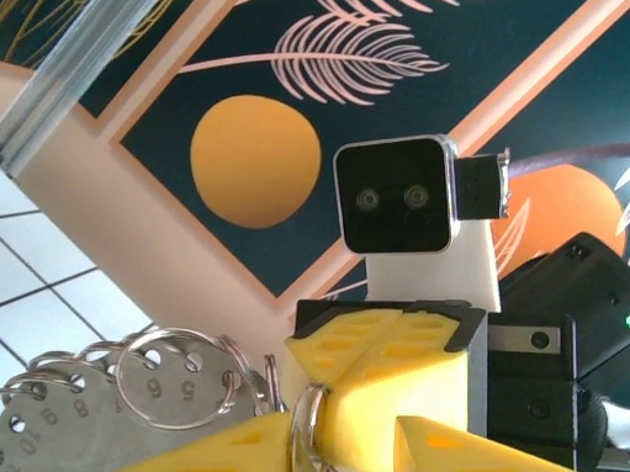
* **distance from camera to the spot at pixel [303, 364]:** 0.116 m
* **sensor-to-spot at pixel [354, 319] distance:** 0.153 m
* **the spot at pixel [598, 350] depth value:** 0.214 m
